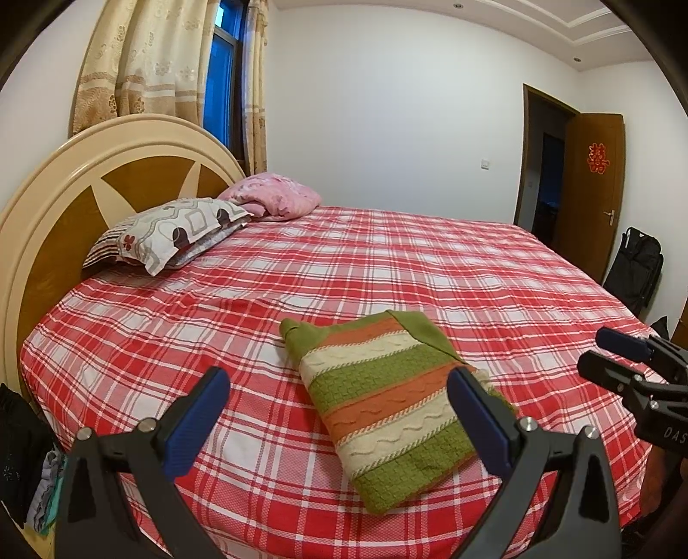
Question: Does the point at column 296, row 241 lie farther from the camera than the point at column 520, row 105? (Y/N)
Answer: N.

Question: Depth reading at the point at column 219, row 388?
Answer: Depth: 9.6 centimetres.

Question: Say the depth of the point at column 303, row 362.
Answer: Roughly 31.3 centimetres.

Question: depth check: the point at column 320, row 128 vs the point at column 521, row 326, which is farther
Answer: My answer is the point at column 320, row 128.

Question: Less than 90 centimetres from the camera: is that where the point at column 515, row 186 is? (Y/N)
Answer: N.

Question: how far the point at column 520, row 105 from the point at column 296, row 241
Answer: Just about 259.1 centimetres.

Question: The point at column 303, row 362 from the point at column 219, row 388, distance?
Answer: I get 22.2 centimetres.

